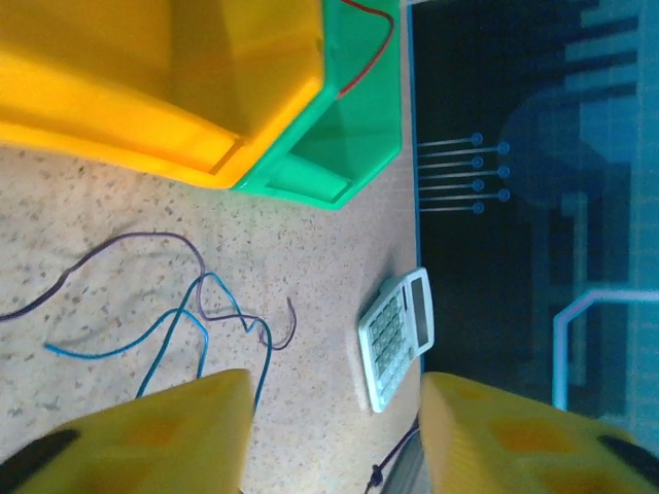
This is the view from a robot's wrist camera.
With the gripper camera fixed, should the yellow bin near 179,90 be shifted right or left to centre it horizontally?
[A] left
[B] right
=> B
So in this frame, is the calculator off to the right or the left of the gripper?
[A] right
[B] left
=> A
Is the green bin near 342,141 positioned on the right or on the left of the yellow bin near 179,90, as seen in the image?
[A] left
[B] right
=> B
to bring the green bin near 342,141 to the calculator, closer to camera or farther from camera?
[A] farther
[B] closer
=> A
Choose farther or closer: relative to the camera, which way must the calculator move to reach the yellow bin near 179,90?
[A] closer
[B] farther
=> A
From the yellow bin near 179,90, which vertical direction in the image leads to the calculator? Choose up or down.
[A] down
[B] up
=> A
